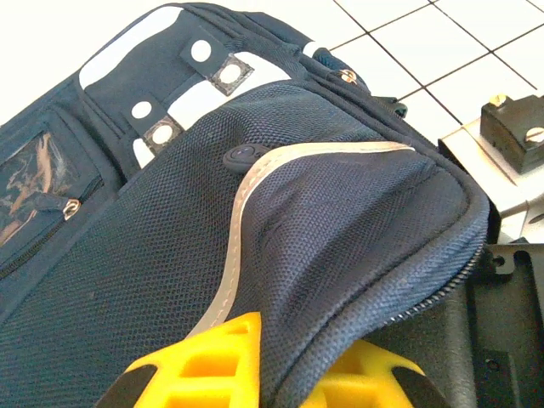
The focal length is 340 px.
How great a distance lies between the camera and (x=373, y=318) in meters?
0.06

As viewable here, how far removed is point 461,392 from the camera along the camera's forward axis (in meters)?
0.08

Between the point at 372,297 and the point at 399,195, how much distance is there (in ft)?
0.11

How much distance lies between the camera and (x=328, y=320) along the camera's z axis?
0.212 ft

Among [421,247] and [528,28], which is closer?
[421,247]

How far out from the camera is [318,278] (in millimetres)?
73

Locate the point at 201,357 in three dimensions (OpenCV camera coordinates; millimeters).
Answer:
(-15, 32, 70)

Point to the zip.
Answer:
(450,285)

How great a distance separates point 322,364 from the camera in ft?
0.20

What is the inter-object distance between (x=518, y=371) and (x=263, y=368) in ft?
0.22

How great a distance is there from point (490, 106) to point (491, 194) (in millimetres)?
32

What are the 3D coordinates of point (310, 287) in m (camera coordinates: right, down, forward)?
(0.009, 0.017, 0.072)

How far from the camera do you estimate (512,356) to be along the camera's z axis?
0.08 m

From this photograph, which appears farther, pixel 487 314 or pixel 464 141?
pixel 464 141

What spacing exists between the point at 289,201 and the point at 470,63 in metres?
0.40

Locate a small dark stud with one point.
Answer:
[242, 155]

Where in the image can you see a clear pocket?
(34, 183)

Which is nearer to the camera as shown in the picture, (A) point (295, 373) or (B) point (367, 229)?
(A) point (295, 373)

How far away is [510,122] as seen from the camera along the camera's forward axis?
11.3 centimetres

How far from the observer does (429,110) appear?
0.35 meters
